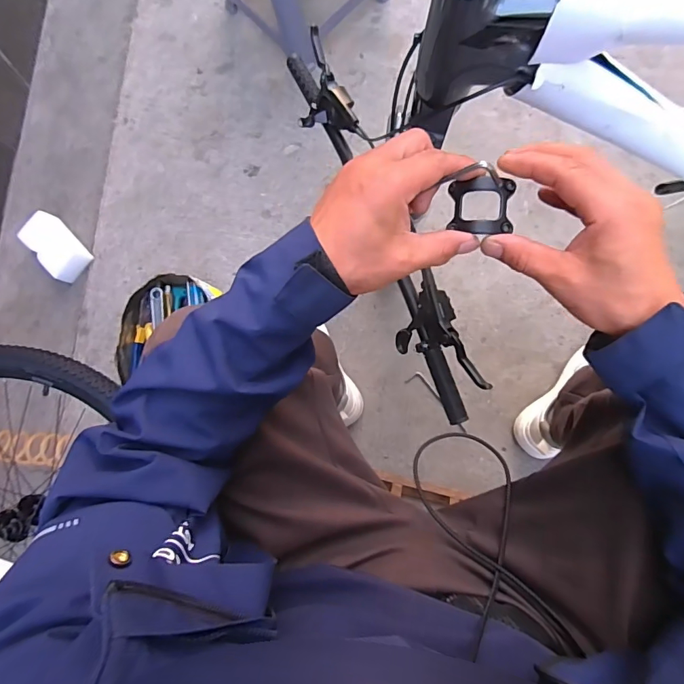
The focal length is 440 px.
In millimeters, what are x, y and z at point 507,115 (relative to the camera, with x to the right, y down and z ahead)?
(340, -465, 900)

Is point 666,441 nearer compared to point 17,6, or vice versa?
point 666,441

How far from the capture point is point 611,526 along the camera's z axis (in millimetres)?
384

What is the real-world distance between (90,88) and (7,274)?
19.48 inches

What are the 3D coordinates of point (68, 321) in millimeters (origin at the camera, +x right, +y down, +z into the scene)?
(-634, -46, 1018)

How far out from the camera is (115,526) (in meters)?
0.297

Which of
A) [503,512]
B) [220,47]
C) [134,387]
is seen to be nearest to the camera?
[134,387]

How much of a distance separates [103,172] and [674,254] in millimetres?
1247

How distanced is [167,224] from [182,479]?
78.6 centimetres

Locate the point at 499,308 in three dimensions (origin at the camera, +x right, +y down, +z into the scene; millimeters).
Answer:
(332, -71, 929)

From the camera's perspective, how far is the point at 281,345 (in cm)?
33.4

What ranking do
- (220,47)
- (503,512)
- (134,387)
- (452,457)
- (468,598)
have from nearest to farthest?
(134,387) < (468,598) < (503,512) < (452,457) < (220,47)

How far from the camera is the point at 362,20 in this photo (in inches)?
39.03

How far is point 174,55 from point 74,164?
0.348 meters

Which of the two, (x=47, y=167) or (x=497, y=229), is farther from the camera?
(x=47, y=167)

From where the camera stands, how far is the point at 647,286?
0.290 meters

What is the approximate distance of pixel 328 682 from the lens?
1.006 ft

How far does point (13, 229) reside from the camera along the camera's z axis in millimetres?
1024

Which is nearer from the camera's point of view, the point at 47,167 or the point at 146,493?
the point at 146,493

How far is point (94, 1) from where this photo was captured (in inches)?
41.95

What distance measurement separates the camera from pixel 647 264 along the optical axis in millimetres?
289

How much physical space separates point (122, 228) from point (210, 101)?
0.359 meters

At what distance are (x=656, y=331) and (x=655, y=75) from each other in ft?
3.057
